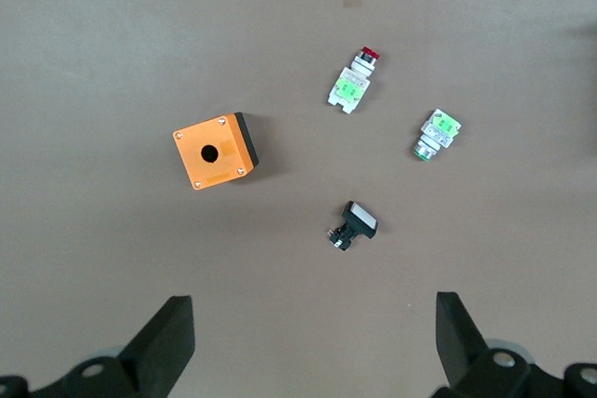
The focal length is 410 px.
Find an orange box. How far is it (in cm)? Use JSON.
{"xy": [216, 148], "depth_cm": 49.1}
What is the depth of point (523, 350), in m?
0.59
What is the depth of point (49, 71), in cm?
54.9
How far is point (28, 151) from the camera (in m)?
0.57
